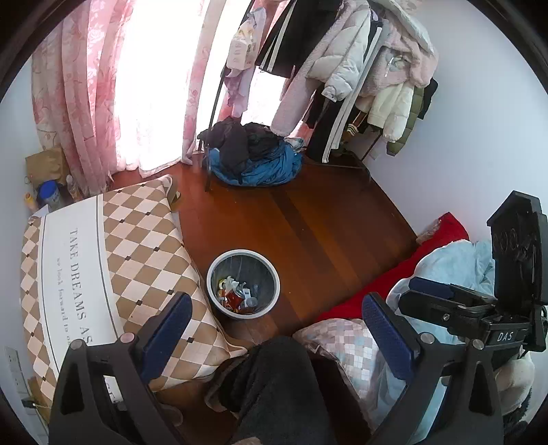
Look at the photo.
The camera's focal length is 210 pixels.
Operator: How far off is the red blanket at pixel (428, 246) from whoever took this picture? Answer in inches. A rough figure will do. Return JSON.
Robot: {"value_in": 40}
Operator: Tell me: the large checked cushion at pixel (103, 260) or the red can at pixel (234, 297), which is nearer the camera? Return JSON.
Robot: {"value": "large checked cushion"}
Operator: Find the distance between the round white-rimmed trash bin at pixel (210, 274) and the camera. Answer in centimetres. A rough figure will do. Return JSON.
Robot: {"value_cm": 64}
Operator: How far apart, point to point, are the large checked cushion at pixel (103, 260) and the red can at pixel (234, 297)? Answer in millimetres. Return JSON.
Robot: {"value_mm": 515}
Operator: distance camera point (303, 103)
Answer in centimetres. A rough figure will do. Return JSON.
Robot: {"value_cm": 91}
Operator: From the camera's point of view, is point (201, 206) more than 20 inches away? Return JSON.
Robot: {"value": true}
